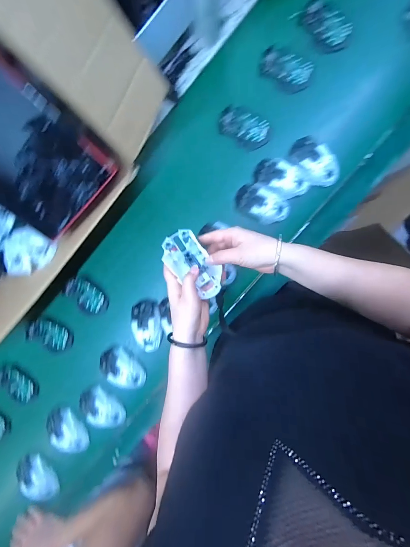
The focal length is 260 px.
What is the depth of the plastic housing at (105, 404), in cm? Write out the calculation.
Opposite edges: (80, 407), (124, 407)
True size ≈ 10.6 cm
Apparent size = 124 − 80 = 44 px
Depth = focal length × true size ÷ apparent size = 260 × 10.6 ÷ 44 = 62.6 cm
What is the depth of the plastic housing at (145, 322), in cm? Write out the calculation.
Opposite edges: (141, 300), (151, 352)
True size ≈ 12.4 cm
Apparent size = √((151 − 141)² + (352 − 300)²) = 53 px
Depth = focal length × true size ÷ apparent size = 260 × 12.4 ÷ 53 = 60.8 cm
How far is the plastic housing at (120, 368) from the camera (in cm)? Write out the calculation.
Opposite edges: (99, 368), (144, 368)
True size ≈ 10.6 cm
Apparent size = 144 − 99 = 45 px
Depth = focal length × true size ÷ apparent size = 260 × 10.6 ÷ 45 = 61.2 cm
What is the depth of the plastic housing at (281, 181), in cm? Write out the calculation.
Opposite edges: (257, 164), (308, 190)
True size ≈ 12.4 cm
Apparent size = √((308 − 257)² + (190 − 164)²) = 57 px
Depth = focal length × true size ÷ apparent size = 260 × 12.4 ÷ 57 = 56.6 cm
